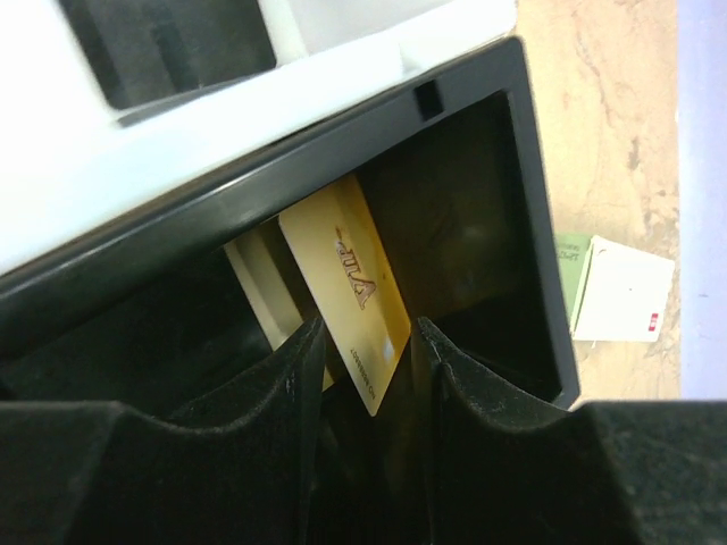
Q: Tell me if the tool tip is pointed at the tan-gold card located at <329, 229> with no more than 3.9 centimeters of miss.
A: Yes.
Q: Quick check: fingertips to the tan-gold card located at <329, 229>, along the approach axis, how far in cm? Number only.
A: 3.1
